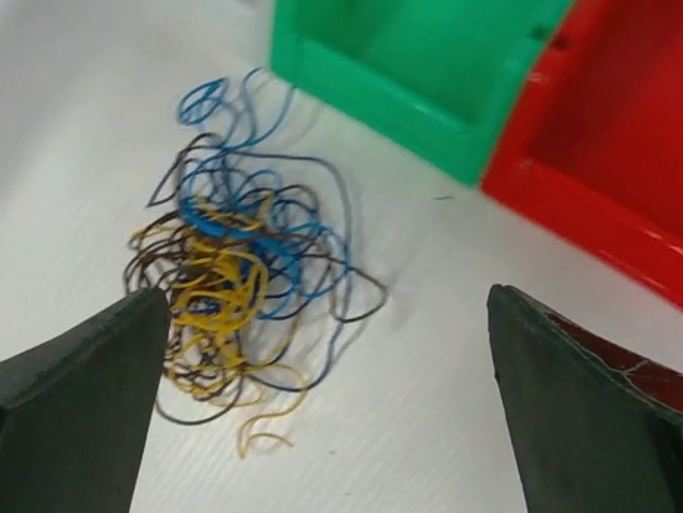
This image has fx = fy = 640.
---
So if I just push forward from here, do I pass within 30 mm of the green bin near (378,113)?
No
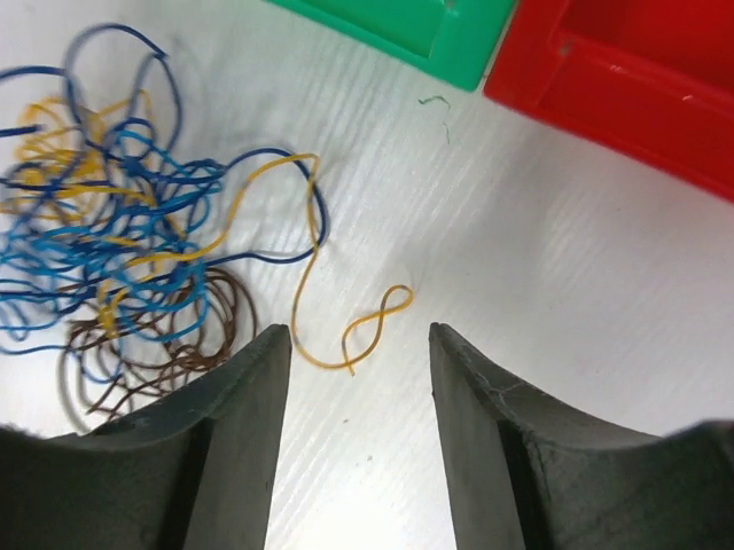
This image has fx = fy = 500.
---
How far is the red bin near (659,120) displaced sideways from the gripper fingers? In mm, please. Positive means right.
+76
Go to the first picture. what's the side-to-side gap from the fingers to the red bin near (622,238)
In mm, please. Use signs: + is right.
+120
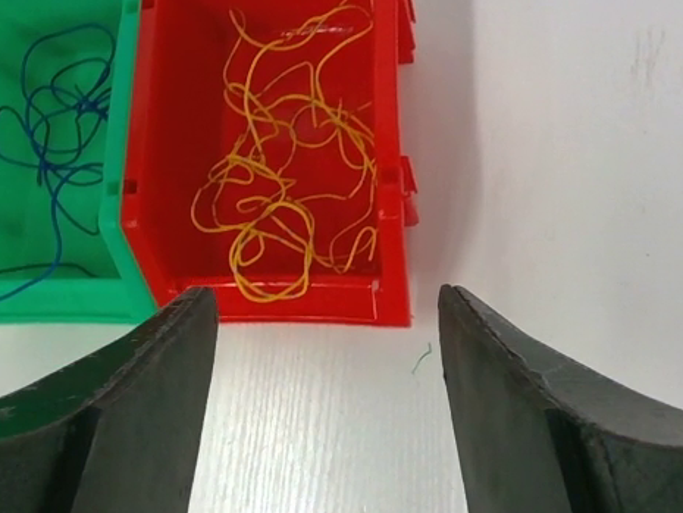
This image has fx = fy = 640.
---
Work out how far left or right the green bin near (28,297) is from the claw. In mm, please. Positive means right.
-150
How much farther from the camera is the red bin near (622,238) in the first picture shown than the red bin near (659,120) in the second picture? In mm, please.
133
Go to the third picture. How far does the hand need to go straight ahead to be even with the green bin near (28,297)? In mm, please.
92
